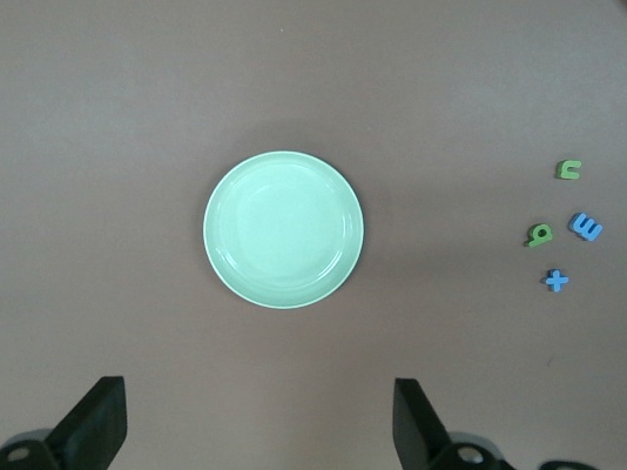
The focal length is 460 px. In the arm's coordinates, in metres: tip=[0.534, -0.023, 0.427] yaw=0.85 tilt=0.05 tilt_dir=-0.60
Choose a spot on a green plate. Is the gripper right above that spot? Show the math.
Green plate: at (282, 221)
Where the gripper would land: (278, 234)
Offset right in the picture: about 0.005 m
Offset up in the picture: about 0.017 m
Picture right, in the arm's axes = (cos(yaw), sin(yaw)) = (cos(0.85), sin(0.85)) = (0.660, 0.751)
Picture up, in the arm's axes = (-sin(yaw), cos(yaw)) = (-0.751, 0.660)
Move = offset right * picture right + offset up * picture up = 0.005 * (0.660, 0.751) + 0.017 * (-0.751, 0.660) = (-0.009, 0.015) m
Target = tip + move = (0.534, -0.023) + (-0.009, 0.015) = (0.525, -0.008) m
Length of the move = sqrt((-0.009)^2 + 0.015^2) = 0.017 m
Lined up (within 0.02 m)? 0.017 < 0.02, so yes
